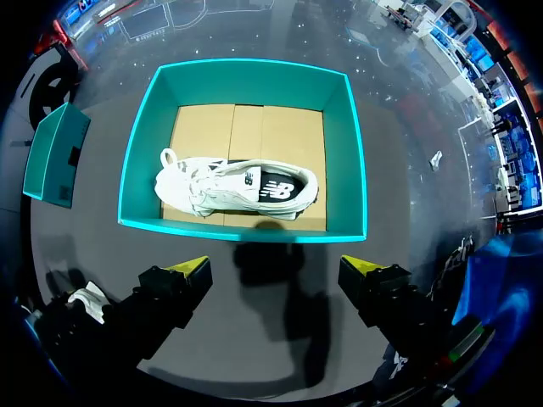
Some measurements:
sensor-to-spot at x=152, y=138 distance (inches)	11
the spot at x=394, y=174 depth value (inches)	16
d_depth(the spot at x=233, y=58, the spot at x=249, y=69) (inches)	5
